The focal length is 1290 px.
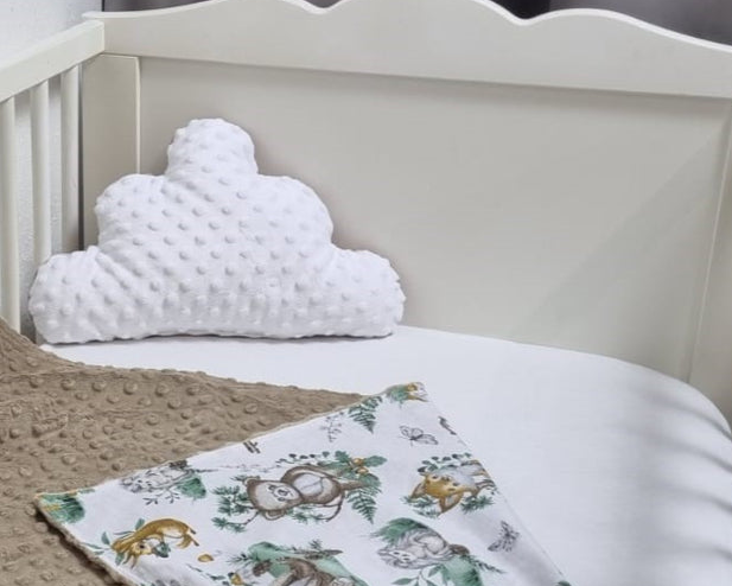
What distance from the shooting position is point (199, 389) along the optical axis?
125 cm

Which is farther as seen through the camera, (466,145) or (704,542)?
(466,145)

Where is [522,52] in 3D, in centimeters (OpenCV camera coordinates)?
(17, -26, 142)

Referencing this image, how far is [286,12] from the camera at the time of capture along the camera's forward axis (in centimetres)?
146

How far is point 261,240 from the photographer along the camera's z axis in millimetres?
1394

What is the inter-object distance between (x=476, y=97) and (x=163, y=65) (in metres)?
0.37

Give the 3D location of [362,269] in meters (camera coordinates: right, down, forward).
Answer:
(0.00, -0.03, 1.44)

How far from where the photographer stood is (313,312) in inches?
55.1

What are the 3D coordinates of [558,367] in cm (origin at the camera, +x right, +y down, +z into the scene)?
(21, 8, 143)

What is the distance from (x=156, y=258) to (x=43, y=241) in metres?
0.16

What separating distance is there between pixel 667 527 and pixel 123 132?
2.62ft

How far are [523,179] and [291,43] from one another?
0.30 metres

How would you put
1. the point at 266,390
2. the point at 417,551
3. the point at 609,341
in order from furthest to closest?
1. the point at 609,341
2. the point at 266,390
3. the point at 417,551

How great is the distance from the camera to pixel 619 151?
4.72 ft

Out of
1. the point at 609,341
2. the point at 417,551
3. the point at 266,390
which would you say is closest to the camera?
the point at 417,551

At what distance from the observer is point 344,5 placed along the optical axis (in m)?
1.45

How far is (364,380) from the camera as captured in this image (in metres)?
1.34

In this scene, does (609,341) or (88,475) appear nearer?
(88,475)

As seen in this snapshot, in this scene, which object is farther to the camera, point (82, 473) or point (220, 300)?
point (220, 300)

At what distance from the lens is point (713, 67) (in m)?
1.39

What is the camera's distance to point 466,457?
116cm

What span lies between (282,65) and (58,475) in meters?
0.58

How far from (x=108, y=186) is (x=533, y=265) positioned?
1.66ft
